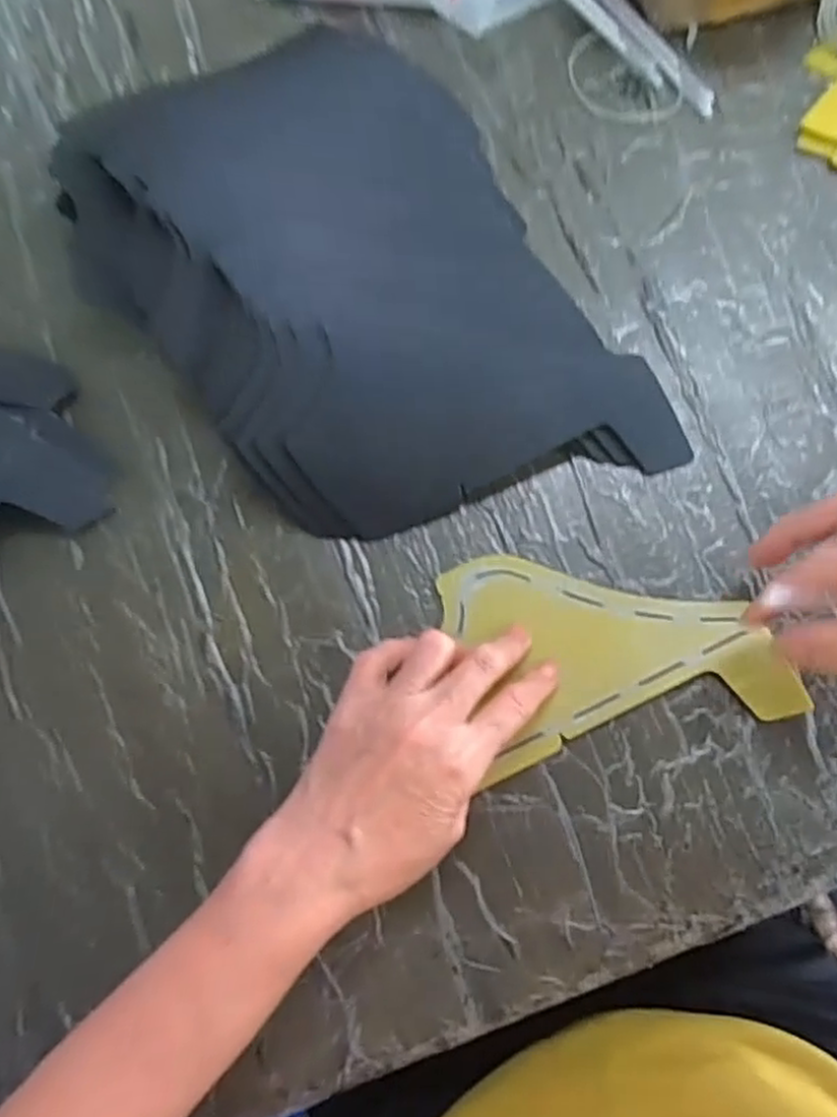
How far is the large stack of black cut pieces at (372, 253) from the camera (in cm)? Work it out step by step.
Endpoints: (62, 129), (689, 460)
True size: about 36.6 cm
Size in the image = sqrt((689 - 62)^2 + (460 - 129)^2) = 709 px
Focal length: about 740 px
Distance = focal length * true size / size in the image = 740 * 36.6 / 709 = 38.2 cm
